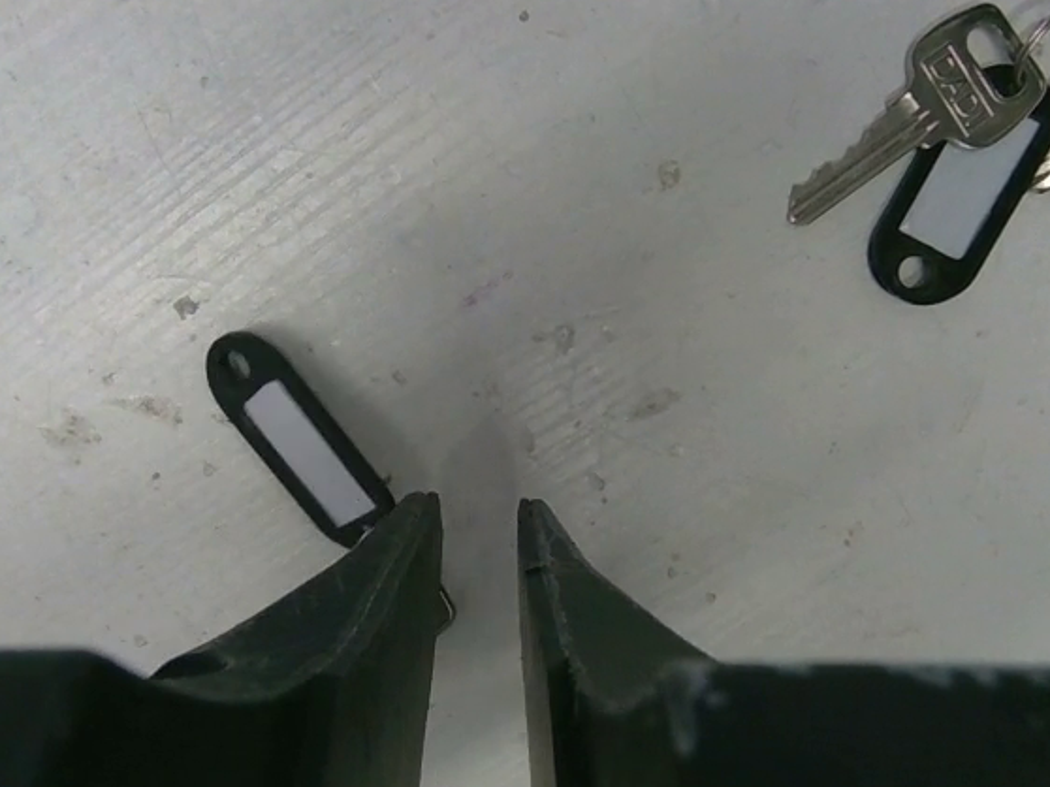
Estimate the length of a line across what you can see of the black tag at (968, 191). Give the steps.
Physical size ≈ 2.3 cm
Opposite edges: (912, 157), (1008, 216)
Apparent size = sqrt((1008 - 912)^2 + (216 - 157)^2) = 113 px
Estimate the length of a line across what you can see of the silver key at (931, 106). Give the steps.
Physical size ≈ 5.3 cm
Opposite edges: (789, 201), (1023, 45)
Apparent size = sqrt((1023 - 789)^2 + (201 - 45)^2) = 281 px
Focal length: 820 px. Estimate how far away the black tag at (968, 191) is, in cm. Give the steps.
Distance from the camera = focal length * physical size / apparent size = 820 * 2.3 / 113 = 16.7 cm
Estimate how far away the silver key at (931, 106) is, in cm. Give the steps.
Distance from the camera = focal length * physical size / apparent size = 820 * 5.3 / 281 = 15.5 cm
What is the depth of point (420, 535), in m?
0.118
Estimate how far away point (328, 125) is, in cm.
14.7
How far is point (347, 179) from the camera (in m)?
0.149
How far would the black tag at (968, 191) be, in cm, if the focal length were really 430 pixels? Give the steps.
Distance from the camera = focal length * physical size / apparent size = 430 * 2.3 / 113 = 8.8 cm
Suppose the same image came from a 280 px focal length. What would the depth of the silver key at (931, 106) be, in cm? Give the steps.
Distance from the camera = focal length * physical size / apparent size = 280 * 5.3 / 281 = 5.3 cm
